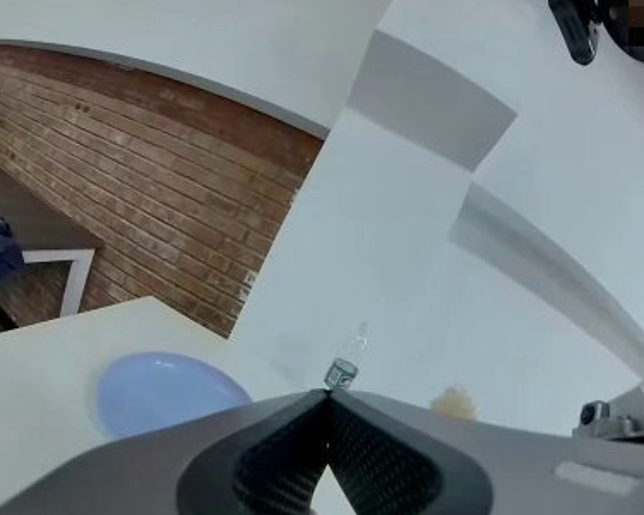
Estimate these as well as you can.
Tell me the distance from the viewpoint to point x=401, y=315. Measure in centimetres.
65.8 cm.
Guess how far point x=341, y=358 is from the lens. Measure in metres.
0.562 m.
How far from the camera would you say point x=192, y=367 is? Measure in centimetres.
43.2 cm.
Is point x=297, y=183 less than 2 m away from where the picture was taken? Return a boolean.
True
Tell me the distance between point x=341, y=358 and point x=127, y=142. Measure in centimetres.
105.7 cm.
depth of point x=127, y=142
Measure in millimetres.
805 mm.
